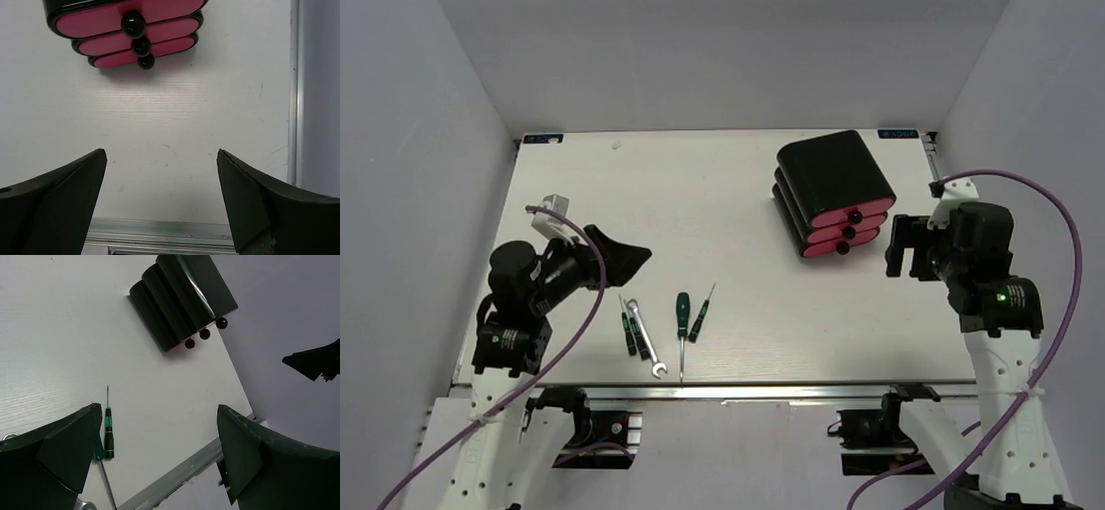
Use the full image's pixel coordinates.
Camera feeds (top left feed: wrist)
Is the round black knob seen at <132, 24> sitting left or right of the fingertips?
Left
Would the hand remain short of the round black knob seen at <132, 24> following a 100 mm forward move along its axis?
Yes
